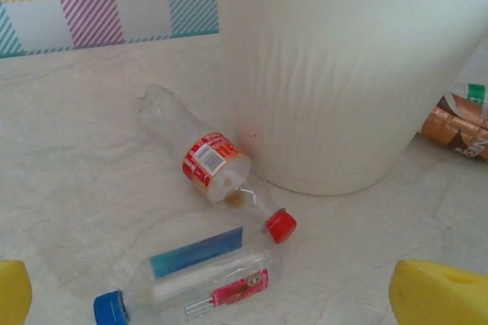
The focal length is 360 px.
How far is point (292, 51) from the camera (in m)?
0.271
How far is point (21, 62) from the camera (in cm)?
59.2
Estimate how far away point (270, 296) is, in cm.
33.3
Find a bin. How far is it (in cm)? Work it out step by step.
Position in the image: (332, 87)
Edge pixels: (223, 58), (468, 58)
Size in pixels = 468 - 223 = 245 px
Real size ≈ 20.1 cm
Depth = focal length · real size / size in pixels = 360 · 20.1 / 245 = 29.5 cm
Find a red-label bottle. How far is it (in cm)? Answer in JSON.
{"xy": [214, 164], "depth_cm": 36.4}
